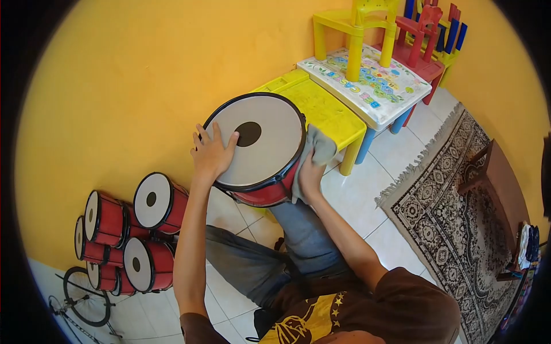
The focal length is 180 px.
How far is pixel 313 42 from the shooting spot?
658 millimetres

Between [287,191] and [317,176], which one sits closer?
[317,176]

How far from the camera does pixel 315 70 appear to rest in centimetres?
67.4

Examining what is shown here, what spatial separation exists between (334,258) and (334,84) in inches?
24.22

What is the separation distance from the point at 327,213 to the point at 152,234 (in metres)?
0.884

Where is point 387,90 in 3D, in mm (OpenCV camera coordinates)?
(423, -356, 576)

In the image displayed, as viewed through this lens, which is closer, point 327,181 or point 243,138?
point 243,138

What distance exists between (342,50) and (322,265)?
997 millimetres

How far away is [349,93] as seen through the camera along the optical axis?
585 mm

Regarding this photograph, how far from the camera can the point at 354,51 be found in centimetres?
50.0

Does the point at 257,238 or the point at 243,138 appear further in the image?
the point at 257,238

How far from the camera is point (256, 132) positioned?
0.390 meters

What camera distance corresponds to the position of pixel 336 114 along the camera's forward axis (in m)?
0.589

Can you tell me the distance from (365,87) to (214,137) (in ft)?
1.963

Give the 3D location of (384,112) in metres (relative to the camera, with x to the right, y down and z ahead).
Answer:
(0.354, -0.231, 0.531)

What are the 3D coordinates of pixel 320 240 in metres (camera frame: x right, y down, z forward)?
(0.094, 0.172, 0.448)

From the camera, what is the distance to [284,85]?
67.9 centimetres

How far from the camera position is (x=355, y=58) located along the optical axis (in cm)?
52.4

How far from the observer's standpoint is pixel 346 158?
0.783m

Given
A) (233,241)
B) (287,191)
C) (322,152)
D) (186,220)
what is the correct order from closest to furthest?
(186,220) → (322,152) → (287,191) → (233,241)

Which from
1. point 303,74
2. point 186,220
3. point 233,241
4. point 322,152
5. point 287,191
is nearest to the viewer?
point 186,220

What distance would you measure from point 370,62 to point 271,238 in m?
1.022

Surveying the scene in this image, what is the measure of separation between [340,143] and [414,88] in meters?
0.504
